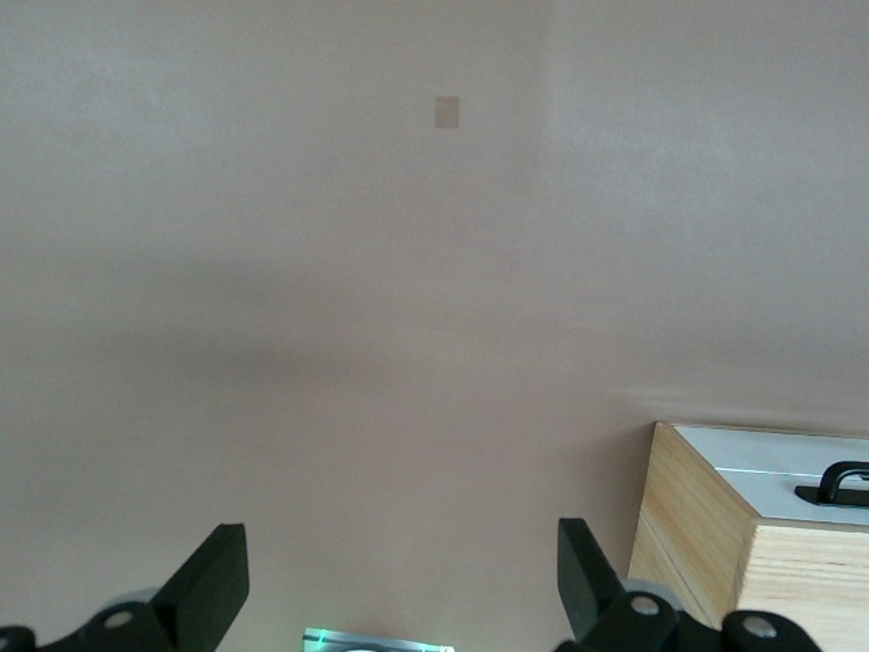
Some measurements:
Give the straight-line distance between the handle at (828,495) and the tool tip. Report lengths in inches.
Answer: 17.4 inches
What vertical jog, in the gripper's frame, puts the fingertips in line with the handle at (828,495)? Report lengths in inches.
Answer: down: 3.9 inches
